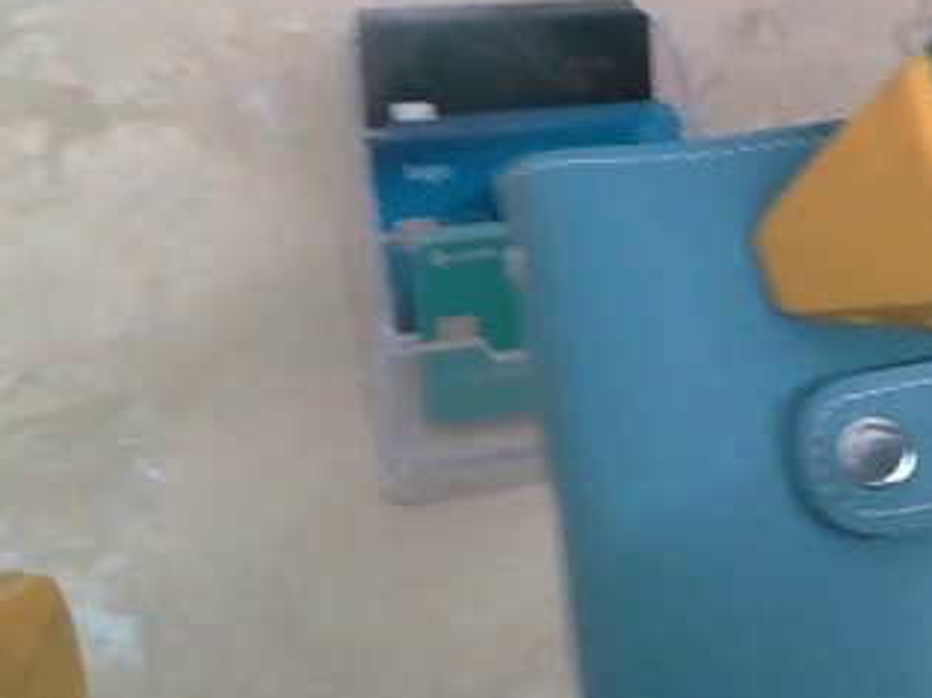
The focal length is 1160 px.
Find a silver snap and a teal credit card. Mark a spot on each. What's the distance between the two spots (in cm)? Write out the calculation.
Silver snap: at (880, 456), depth ≈ 15.7 cm
Teal credit card: at (466, 264), depth ≈ 31.1 cm
Difference across the image ≈ 8.0 cm
Depth difference = 31.1 - 15.7 = 15.4 cm
Total distance = sqrt(difference across the image^2 + depth difference^2) = sqrt(8.0^2 + 15.4^2) = 17.4 cm
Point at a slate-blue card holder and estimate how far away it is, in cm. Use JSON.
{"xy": [838, 672], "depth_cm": 15.0}
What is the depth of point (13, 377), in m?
0.317
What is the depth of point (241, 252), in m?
0.359
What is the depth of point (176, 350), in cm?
33.2
